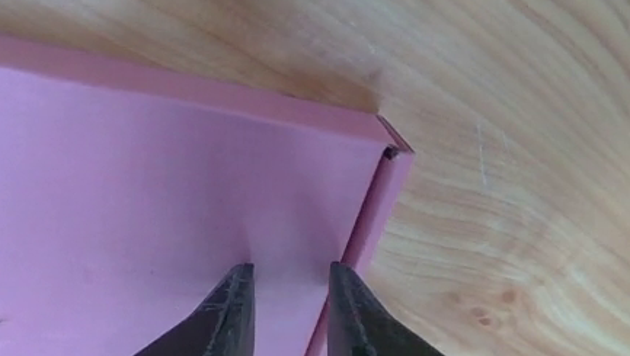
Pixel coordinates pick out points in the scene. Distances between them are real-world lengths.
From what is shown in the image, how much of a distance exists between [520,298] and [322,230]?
8.8cm

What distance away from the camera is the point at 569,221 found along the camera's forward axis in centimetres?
19.1

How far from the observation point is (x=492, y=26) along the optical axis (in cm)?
15.7

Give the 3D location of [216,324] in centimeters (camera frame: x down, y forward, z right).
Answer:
(2.4, 10.1, -1.6)

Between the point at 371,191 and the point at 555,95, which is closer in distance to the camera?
the point at 371,191

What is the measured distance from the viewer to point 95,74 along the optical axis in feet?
0.427

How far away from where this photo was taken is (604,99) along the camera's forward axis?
173mm

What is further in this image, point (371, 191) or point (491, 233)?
point (491, 233)

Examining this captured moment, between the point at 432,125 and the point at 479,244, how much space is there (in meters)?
0.044

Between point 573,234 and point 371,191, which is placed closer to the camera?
point 371,191

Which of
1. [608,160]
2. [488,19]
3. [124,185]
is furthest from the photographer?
[608,160]

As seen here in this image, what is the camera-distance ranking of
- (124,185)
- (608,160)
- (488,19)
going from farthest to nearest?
(608,160) > (488,19) > (124,185)

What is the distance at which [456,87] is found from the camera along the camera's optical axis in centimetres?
16.3

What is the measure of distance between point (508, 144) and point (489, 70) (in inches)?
0.91

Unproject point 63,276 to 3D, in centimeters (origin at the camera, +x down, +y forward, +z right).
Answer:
(2.3, 14.1, -5.8)

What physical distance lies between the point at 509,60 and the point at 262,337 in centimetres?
9.5

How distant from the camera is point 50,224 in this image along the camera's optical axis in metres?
0.135

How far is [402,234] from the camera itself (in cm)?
18.2

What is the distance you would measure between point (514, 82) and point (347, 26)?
0.048m

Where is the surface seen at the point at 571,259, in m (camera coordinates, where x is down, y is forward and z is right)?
(0.026, 0.199, 0.080)

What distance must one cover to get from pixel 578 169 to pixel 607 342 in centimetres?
7.6

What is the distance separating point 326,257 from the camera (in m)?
0.153

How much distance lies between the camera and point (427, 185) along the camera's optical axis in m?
0.175
